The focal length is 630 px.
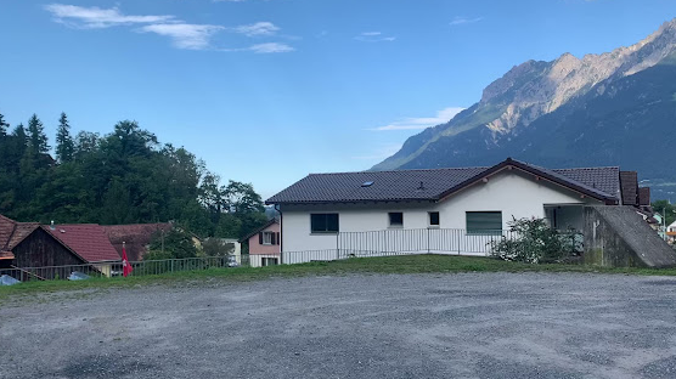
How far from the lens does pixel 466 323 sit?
9.16 metres

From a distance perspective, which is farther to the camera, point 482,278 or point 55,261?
point 55,261

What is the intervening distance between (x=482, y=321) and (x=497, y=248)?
1295cm

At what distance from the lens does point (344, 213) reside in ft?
93.1

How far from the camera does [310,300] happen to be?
39.7ft

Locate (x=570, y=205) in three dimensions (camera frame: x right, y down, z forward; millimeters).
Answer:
(8983, 635, 24251)

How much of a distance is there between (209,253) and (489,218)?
1581 inches

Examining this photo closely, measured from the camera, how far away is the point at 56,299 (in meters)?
13.4

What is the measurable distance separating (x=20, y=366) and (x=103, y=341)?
1334 millimetres

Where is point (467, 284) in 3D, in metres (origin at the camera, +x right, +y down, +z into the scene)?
(2.87, 2.12, 13.97)

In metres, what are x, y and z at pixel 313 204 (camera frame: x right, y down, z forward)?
(-1.13, 0.69, 28.68)

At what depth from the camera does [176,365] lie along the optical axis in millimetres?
7169

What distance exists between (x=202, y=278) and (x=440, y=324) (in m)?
9.29

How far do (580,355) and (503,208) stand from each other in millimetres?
17721

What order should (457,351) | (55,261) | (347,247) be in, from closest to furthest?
(457,351) < (347,247) < (55,261)

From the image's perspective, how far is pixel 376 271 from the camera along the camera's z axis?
58.1 ft

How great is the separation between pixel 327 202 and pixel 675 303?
18682mm

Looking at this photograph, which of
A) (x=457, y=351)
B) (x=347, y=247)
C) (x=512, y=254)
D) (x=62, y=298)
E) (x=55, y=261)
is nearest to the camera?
(x=457, y=351)

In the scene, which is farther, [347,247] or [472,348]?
[347,247]

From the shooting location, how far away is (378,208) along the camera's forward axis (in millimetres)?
27762

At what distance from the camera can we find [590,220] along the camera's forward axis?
19363 mm

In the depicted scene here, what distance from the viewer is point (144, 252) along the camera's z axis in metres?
58.3
